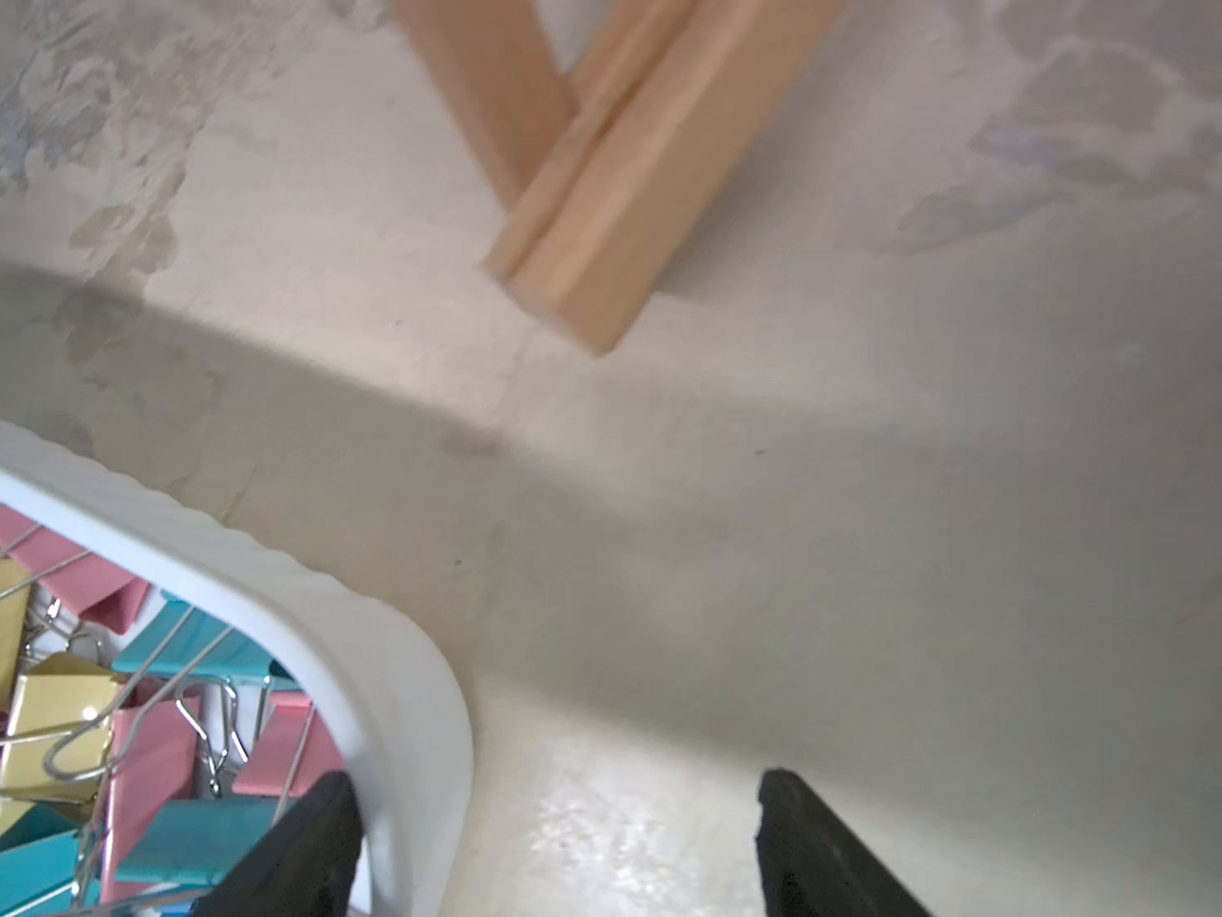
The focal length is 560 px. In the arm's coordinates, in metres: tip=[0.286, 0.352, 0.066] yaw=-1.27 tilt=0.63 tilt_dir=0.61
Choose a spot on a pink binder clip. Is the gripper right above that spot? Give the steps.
Pink binder clip: pixel (94, 586)
Where the gripper would land: (606, 726)
Gap right in the image ≈ -0.157 m
Gap up in the image ≈ 0.031 m
Image right, in the arm's axes = (cos(yaw), sin(yaw)) = (cos(-1.27), sin(-1.27)) = (0.296, -0.955)
Image up, in the arm's axes = (-sin(yaw), cos(yaw)) = (0.955, 0.296)
Move = gap right · image right + gap up · image up = -0.157 · (0.296, -0.955) + 0.031 · (0.955, 0.296) = (-0.017, 0.159) m
Target = tip + move = (0.286, 0.352) + (-0.017, 0.159) = (0.269, 0.511) m
Distance to move = √((-0.017)² + 0.159²) = 0.160 m
Lined up (within 0.02 m)? 0.160 ≥ 0.02, so no
